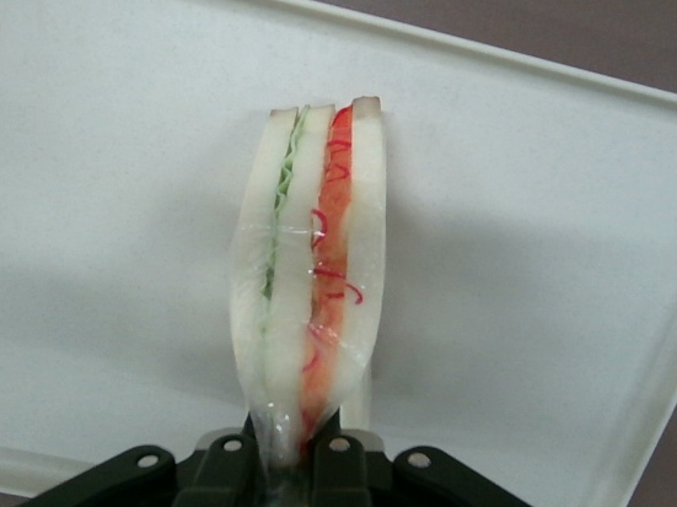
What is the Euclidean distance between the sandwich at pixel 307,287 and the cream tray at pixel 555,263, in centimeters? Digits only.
14
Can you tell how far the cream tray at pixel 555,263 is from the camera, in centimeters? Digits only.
22
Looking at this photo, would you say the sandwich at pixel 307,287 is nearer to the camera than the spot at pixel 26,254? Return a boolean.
true
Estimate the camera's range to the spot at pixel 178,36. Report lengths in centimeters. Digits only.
20
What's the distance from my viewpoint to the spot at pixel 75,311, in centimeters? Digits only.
23
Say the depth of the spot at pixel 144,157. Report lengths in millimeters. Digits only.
212
